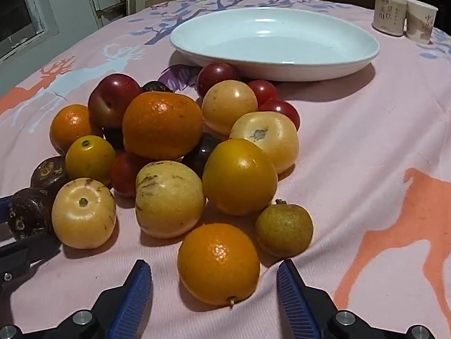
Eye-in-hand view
[request] Quick one: tapping the small orange at (217, 257) to move it nearer the paper cup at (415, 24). right or left side, as seen in the image?
[reply] left
[request] Which way do you tap the small orange at (217, 257), left or right in this view, to close the gap between it and the paper cup?
[reply] right
[request] Suppose a leash fixed at the camera lets a toy go as far as the paper cup at most. Could the toy get to the small orange at (217, 257)?
[reply] yes
